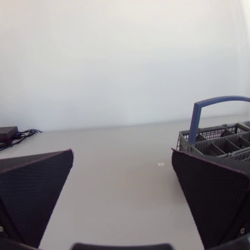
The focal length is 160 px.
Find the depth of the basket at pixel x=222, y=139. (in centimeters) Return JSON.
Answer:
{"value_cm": 33.1}
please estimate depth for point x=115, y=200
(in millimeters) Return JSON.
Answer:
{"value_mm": 336}
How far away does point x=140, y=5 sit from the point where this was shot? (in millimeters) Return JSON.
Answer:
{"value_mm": 634}
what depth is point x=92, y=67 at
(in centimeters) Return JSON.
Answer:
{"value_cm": 72.2}
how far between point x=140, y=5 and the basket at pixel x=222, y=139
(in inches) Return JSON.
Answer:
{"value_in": 28.7}
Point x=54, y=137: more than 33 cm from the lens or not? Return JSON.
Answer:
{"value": true}
